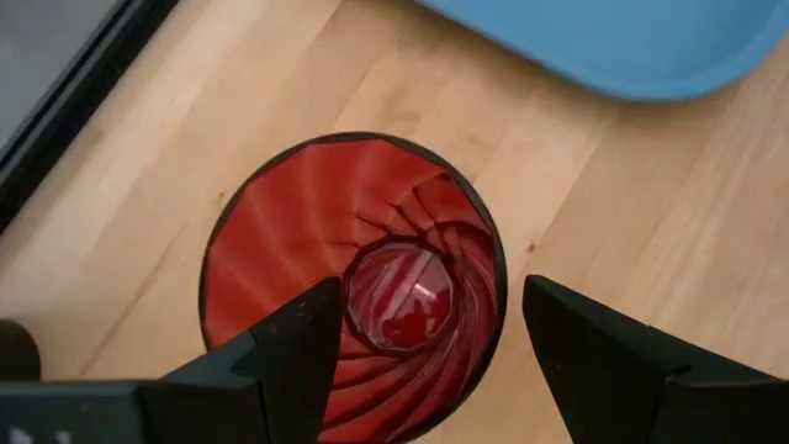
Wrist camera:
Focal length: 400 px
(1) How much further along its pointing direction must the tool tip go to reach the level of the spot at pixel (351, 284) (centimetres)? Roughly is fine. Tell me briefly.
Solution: 1 cm or so.
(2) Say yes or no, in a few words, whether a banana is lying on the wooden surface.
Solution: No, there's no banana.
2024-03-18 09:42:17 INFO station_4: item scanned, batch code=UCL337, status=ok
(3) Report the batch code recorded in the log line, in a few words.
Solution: The batch code is UCL337.
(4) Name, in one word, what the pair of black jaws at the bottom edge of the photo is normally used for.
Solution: Gripping
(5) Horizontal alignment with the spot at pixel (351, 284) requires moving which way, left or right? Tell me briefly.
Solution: Hmm, left.
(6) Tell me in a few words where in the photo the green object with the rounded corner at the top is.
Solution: It's blue, at the top right.
